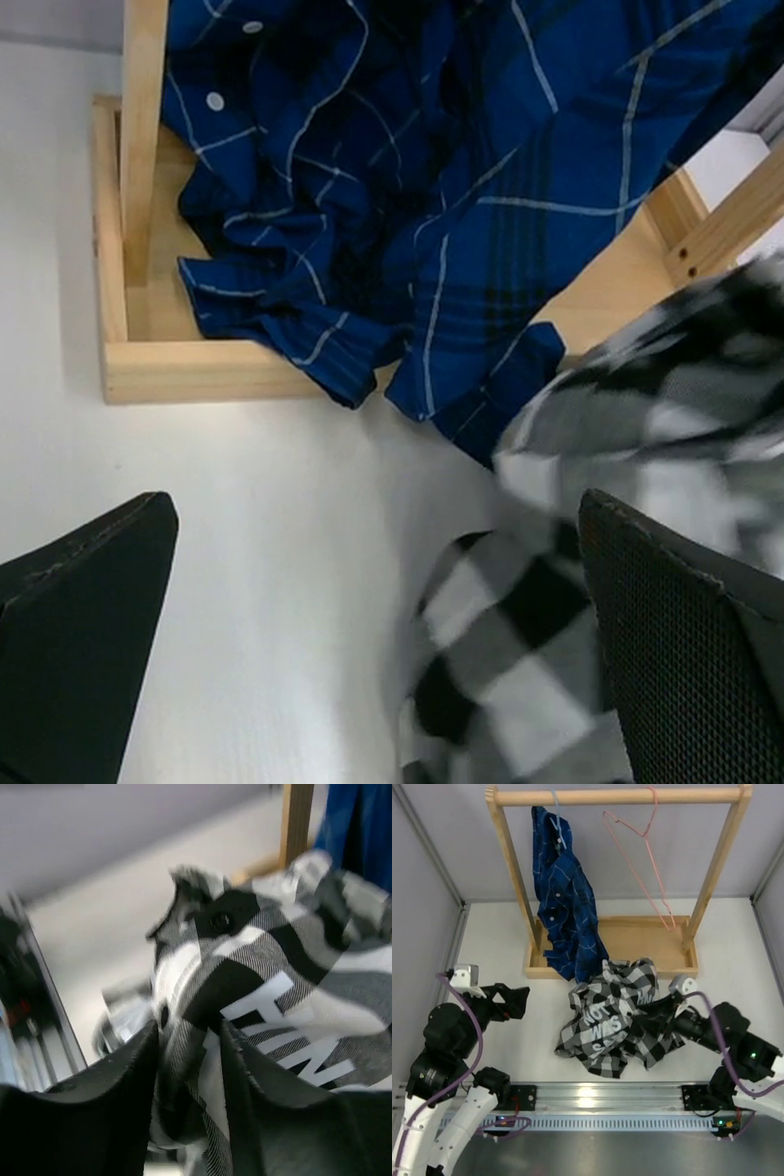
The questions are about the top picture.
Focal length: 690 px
the blue plaid at [460, 153] fingertip range - 298 millimetres
the checked cloth at [694, 487] lateral side - right
gripper advance to level with the checked cloth at [694, 487] - 73 millimetres
